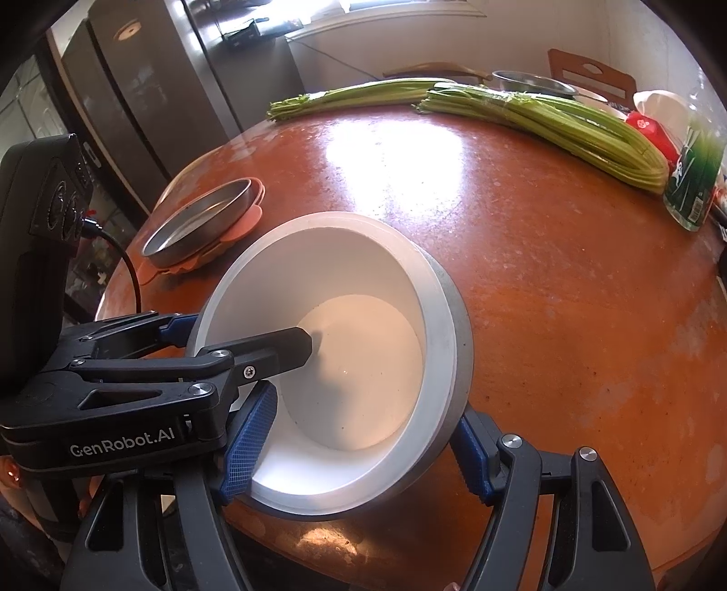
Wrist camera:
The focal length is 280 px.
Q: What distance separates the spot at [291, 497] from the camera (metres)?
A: 0.077 metres
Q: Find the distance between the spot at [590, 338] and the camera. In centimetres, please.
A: 13.2 centimetres
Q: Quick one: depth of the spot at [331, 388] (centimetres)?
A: 12.7 centimetres
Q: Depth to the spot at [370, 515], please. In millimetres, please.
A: 114 millimetres
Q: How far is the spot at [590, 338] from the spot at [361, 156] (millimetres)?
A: 311 millimetres
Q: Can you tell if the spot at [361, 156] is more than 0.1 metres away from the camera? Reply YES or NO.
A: YES
